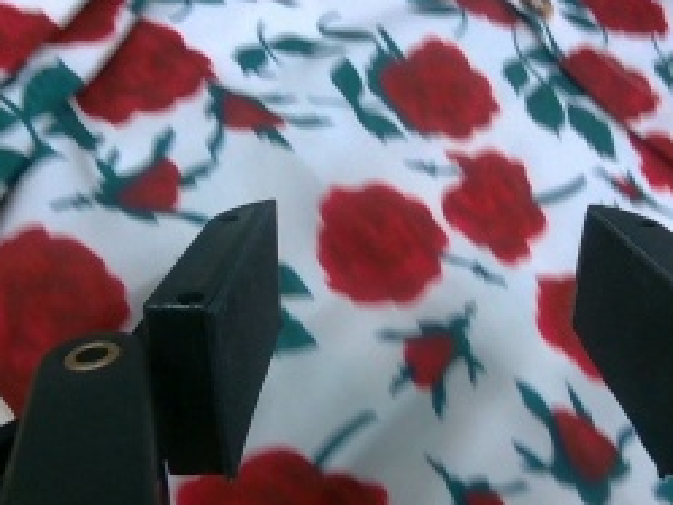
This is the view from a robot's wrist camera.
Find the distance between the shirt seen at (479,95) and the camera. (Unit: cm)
That's 16.6 cm.
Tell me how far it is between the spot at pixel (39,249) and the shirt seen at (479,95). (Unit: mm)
Best guess: 119 mm.
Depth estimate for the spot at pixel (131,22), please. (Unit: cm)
Depth: 15.9 cm.
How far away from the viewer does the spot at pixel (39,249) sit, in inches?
Somewhere near 4.9 in.
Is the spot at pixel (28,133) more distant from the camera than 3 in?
Yes.
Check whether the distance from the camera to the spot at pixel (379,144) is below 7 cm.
No.
